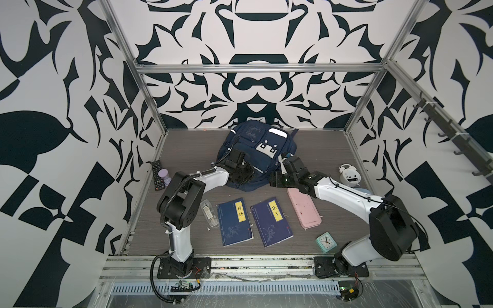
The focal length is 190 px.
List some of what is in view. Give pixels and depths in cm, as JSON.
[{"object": "aluminium frame rail", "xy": [120, 268], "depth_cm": 76.8}, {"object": "black remote control", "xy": [156, 165], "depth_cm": 104.0}, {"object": "clear plastic pen box", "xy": [212, 219], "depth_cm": 86.6}, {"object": "green square alarm clock", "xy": [325, 241], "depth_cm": 80.4}]
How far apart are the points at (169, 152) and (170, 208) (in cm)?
75.8
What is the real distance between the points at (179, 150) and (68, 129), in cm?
54.5
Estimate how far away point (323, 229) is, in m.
0.86
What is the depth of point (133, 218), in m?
0.93
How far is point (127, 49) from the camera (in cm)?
86.8
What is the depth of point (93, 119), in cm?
71.1
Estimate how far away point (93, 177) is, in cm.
69.7
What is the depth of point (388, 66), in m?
0.91
